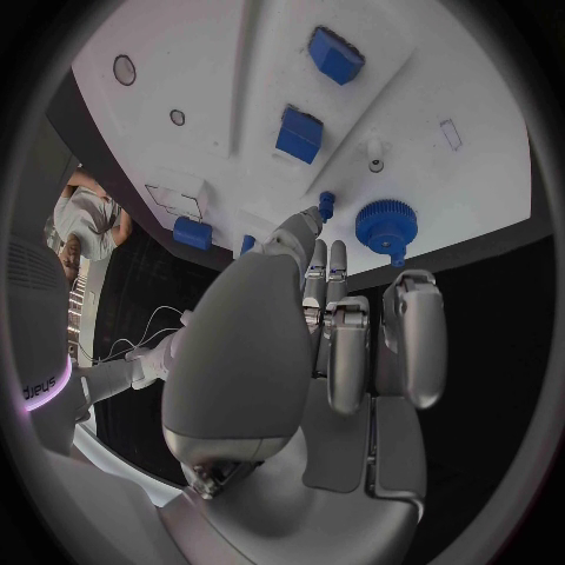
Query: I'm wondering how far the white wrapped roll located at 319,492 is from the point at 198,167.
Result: I can't answer that: there isn't a white wrapped roll in the photo.
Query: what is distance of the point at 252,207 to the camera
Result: 0.170 m
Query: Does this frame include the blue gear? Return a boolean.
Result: True
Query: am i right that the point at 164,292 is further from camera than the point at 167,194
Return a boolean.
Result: True
